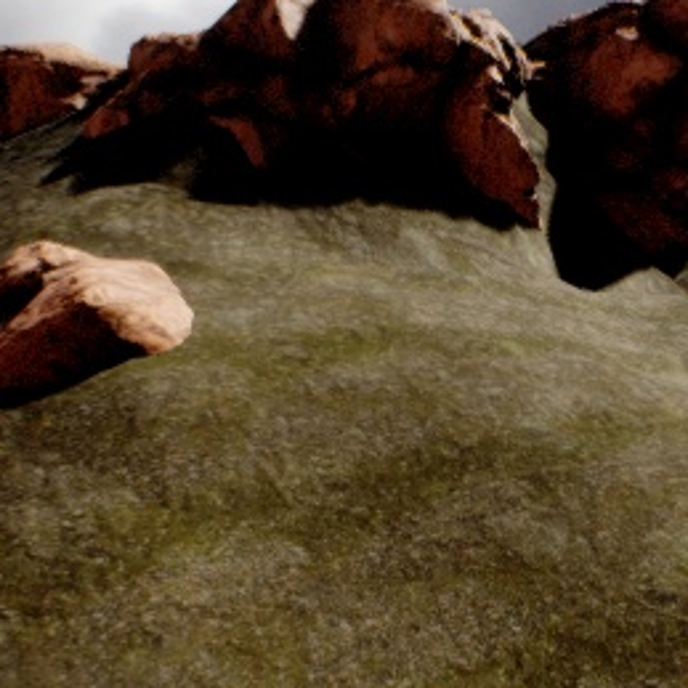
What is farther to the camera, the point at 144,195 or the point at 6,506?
the point at 144,195

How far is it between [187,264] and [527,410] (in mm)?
7426

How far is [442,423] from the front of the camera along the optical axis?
12.1 m

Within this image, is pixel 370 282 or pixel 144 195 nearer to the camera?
pixel 370 282

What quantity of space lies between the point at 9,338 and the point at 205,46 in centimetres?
1225

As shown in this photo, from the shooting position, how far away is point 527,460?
11.3m

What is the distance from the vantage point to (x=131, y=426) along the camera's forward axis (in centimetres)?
1200

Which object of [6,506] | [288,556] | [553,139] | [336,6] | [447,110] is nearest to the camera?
[288,556]

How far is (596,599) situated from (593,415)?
366cm

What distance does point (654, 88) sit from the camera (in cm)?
2540

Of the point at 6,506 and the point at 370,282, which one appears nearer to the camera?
the point at 6,506

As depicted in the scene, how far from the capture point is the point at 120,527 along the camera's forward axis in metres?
10.6

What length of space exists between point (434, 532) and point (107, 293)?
20.8 feet

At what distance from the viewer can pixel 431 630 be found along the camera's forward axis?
923 centimetres

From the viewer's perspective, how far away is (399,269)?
58.6 feet

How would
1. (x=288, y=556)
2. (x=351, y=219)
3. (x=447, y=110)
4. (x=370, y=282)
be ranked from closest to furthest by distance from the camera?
(x=288, y=556) → (x=370, y=282) → (x=351, y=219) → (x=447, y=110)

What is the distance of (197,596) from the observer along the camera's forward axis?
971cm

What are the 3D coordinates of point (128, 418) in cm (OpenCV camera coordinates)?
(-275, 105, 1212)

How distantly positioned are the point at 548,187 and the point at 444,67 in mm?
4138

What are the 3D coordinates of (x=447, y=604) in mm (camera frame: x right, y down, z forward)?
(1200, 2998, 9497)

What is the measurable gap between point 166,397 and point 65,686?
4.42m

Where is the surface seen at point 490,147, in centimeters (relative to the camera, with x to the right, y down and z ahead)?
(371, -480, 2121)

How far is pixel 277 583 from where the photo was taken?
9.88 metres
